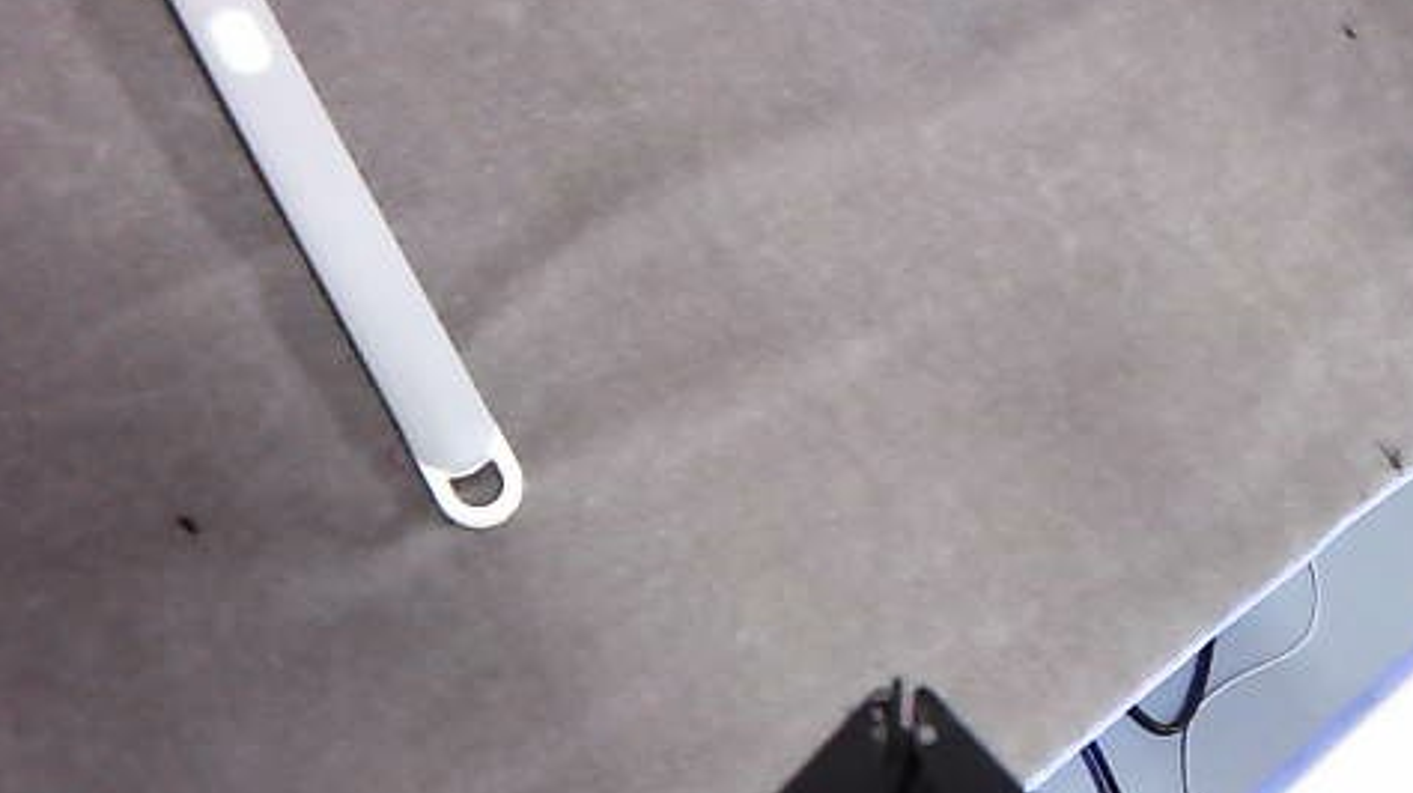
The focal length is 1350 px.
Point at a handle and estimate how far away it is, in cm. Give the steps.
Location: (359, 263)
Edges: (291, 226), (364, 186)
Span in the image = √((364 - 291)² + (226 - 186)²) = 83 px
Actual span ≈ 1.8 cm
Distance = focal length × actual span / span in the image = 1350 × 1.8 / 83 = 29.3 cm
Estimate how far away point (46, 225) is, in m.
0.299
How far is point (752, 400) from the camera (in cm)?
34.0
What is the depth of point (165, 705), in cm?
27.0
